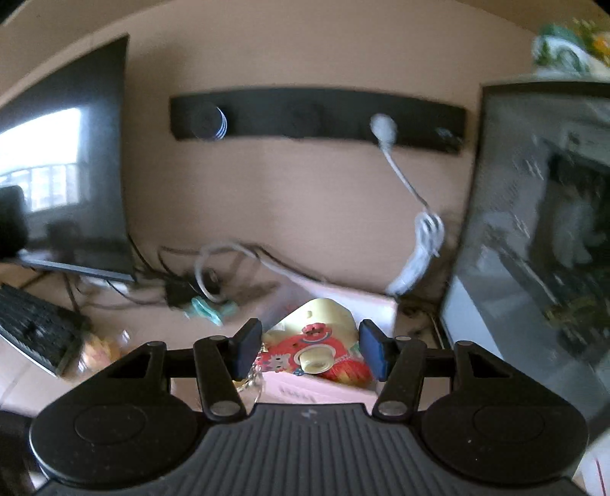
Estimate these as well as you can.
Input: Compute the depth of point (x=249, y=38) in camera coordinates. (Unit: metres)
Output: 0.339 m
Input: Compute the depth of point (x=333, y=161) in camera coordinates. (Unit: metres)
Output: 0.426 m
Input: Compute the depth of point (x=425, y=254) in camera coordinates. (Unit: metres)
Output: 0.441 m
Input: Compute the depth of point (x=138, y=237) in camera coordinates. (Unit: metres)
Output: 0.532 m
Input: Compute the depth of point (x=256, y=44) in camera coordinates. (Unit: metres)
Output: 0.344 m
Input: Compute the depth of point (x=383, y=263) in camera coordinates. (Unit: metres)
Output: 0.498 m
